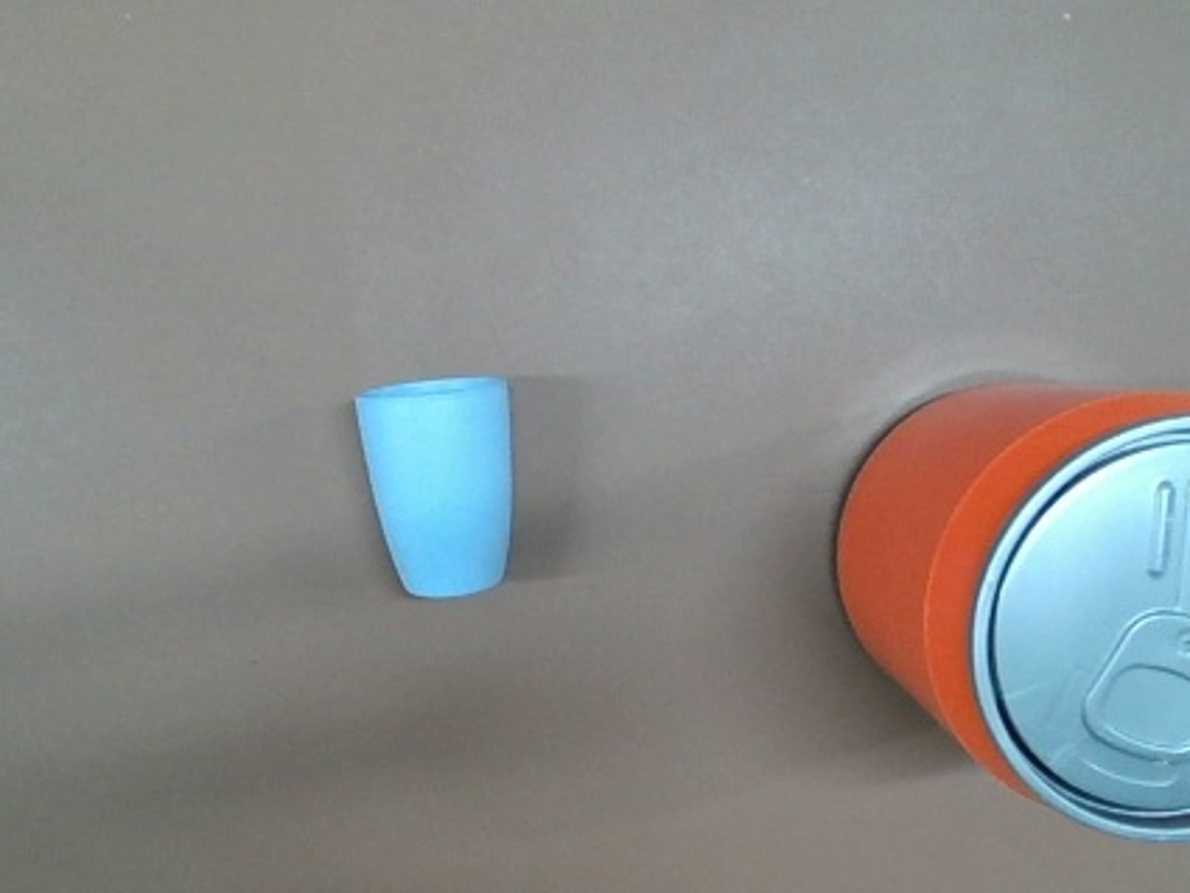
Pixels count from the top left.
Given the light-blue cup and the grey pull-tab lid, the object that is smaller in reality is the light-blue cup.
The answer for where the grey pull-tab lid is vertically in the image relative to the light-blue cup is down.
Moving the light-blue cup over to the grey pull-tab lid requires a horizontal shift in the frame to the right.
